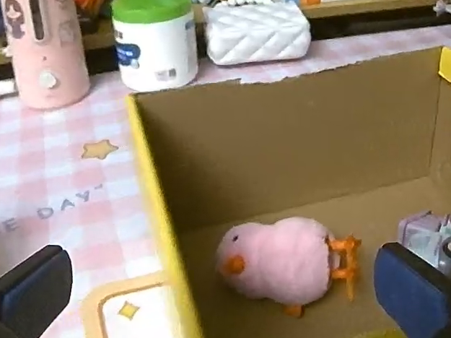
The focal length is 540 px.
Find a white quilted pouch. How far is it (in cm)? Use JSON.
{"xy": [257, 33], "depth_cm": 64.1}
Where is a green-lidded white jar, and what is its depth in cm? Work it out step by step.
Pixel: (153, 39)
Edges: (115, 43), (196, 34)
Size in the image = √((196 − 115)² + (43 − 34)²) = 81 px
Actual size ≈ 9.2 cm
Distance from the camera = focal length × actual size / size in the image = 540 × 9.2 / 81 = 61.3 cm
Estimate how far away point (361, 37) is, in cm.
73.9
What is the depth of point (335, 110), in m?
0.39
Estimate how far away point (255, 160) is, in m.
0.39
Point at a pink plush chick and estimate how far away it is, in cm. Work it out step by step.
Pixel: (278, 259)
Edges: (273, 301), (307, 218)
Size in the image = √((307 − 273)² + (301 − 218)²) = 90 px
Actual size ≈ 5.4 cm
Distance from the camera = focal length × actual size / size in the image = 540 × 5.4 / 90 = 32.4 cm
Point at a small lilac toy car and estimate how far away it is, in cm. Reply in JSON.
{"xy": [436, 234], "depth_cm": 32.0}
